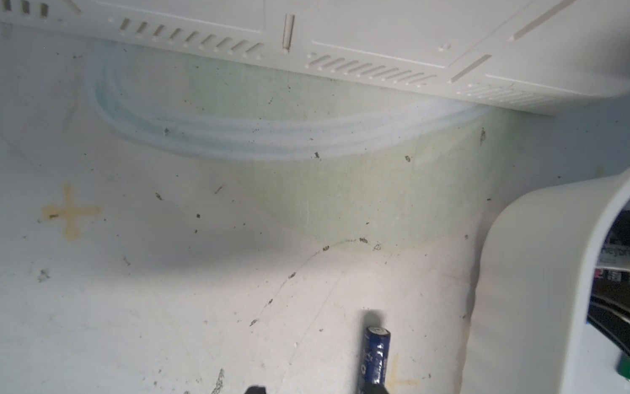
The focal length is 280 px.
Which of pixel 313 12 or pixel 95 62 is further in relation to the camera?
pixel 95 62

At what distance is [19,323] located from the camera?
0.414ft

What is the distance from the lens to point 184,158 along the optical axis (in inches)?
5.44

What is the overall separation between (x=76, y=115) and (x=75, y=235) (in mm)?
51

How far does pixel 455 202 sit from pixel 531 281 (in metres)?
0.054

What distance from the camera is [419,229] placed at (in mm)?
157

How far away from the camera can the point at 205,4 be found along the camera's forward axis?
10.4 cm

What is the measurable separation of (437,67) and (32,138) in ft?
0.593

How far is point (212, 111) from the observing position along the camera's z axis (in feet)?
0.461

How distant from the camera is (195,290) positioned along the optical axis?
5.44 inches

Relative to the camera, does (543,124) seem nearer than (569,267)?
No

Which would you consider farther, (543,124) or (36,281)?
(543,124)

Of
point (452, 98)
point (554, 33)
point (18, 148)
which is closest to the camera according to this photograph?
point (554, 33)

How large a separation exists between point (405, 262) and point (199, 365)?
0.393 feet

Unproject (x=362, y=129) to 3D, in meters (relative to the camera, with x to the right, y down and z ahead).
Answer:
(0.025, -0.032, 0.152)

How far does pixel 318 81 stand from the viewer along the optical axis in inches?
5.85

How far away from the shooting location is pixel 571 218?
10.9cm

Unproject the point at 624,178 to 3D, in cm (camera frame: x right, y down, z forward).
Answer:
(11.2, -0.6, 10.3)

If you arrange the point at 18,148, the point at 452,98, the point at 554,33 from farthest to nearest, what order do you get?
the point at 452,98, the point at 18,148, the point at 554,33

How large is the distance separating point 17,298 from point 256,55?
15.1 cm

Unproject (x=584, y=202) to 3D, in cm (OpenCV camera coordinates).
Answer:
(10.4, 0.2, 10.9)

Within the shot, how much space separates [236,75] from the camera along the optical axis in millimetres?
142

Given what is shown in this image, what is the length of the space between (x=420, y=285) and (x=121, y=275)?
155mm
